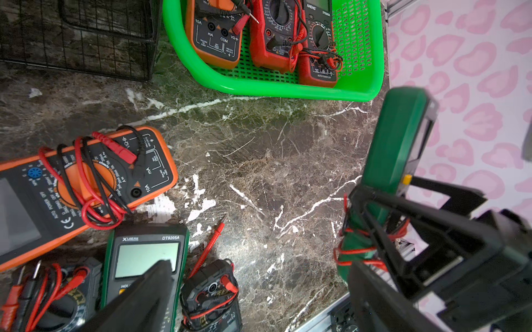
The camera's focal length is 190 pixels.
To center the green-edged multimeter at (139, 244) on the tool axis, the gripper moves 0.141 metres left and 0.088 metres down.
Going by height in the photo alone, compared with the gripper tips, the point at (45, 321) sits lower.
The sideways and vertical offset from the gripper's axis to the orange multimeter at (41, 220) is 0.196 metres left and 0.029 metres down.
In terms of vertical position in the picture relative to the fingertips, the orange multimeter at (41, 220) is further up.
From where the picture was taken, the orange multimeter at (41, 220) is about 0.167 metres away.
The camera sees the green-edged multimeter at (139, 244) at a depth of 0.218 metres.
